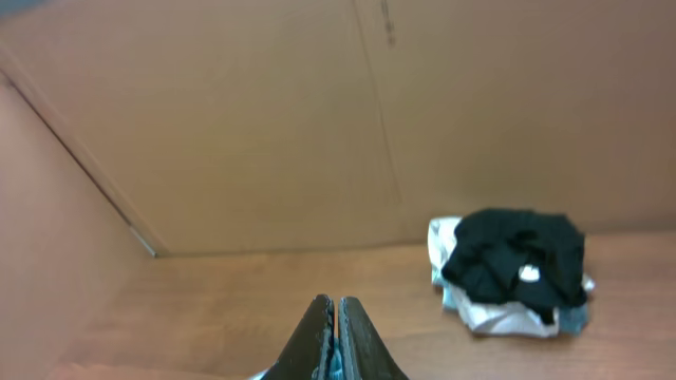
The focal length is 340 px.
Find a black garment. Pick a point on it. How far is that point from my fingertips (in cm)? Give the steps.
Where the fingertips would meet: at (334, 314), depth ≈ 9.5 cm
Black garment: at (510, 239), depth ≈ 63.3 cm
Ahead = object depth − fingertip depth = 63.3 − 9.5 = 53.8 cm
Right of the fingertips ≈ 32.6 cm
Down from the fingertips ≈ 5.9 cm
Straight-line distance = √(ahead² + right² + down²) = √(53.8² + 32.6² + 5.9²) = 63.2 cm
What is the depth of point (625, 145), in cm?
65.6
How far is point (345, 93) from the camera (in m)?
0.678
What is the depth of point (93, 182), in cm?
104.6
